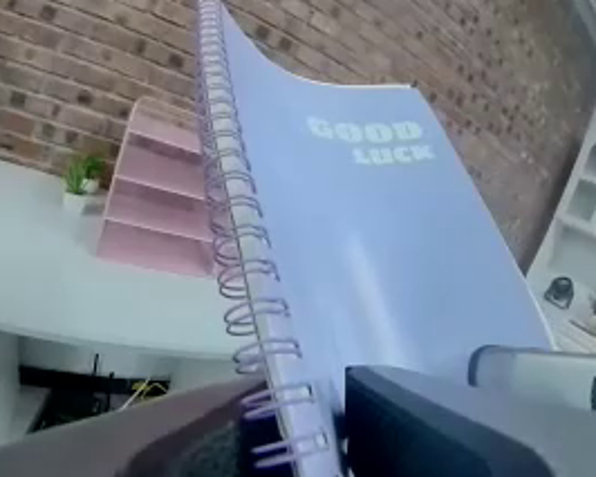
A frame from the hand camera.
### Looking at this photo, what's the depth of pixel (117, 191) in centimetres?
54.3

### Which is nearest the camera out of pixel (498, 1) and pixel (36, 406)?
pixel (36, 406)

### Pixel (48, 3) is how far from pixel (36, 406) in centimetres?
116.3

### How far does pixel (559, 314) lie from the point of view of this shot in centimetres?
173.4

